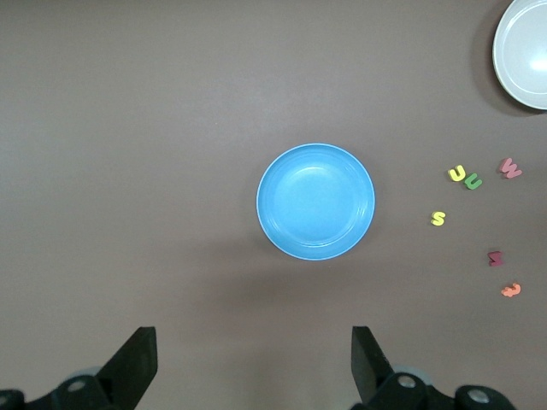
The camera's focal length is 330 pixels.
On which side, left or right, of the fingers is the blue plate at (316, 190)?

right

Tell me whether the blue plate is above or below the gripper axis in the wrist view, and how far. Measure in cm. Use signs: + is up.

+5.9

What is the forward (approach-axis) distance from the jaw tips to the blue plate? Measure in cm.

41.1

